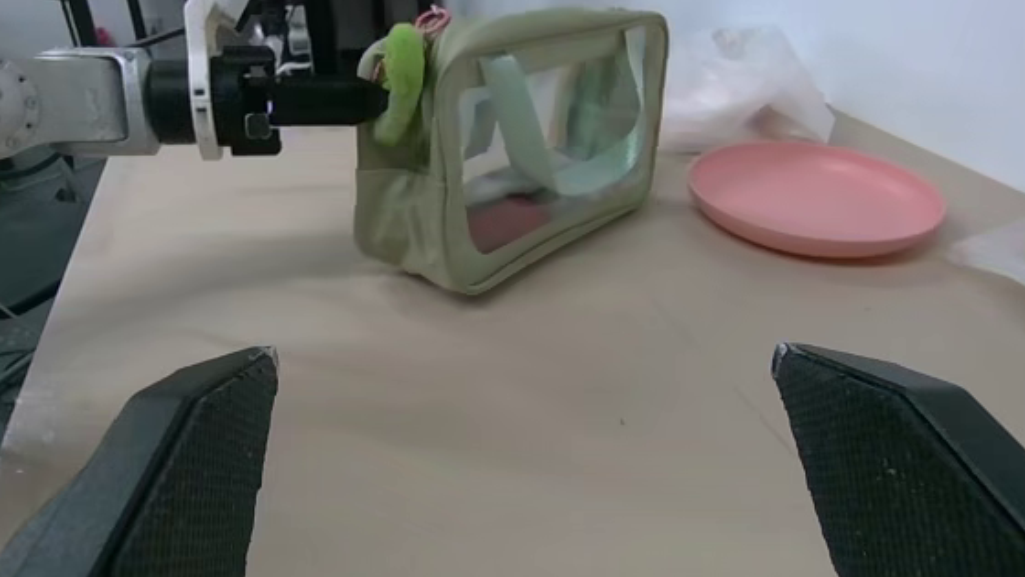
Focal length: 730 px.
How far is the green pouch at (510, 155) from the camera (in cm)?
45.7
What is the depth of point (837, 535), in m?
0.088
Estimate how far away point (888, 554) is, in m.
0.078
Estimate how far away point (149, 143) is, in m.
0.430
